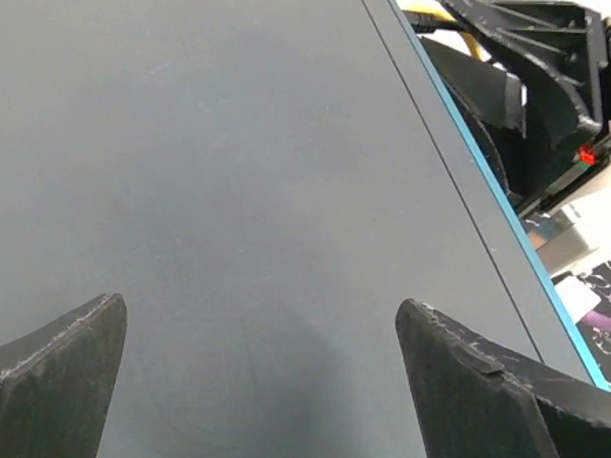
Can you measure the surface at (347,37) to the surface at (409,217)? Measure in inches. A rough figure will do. Roughly 4 inches
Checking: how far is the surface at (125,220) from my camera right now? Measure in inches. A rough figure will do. Roughly 8 inches
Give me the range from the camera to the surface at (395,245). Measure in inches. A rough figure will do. Roughly 9 inches
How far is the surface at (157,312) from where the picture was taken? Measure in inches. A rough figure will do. Roughly 7 inches
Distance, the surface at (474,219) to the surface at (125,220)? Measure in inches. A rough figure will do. Roughly 6 inches
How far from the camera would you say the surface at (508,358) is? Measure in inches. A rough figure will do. Roughly 4 inches
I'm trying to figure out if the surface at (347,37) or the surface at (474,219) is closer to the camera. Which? The surface at (474,219)
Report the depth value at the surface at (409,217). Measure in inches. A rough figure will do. Roughly 9 inches
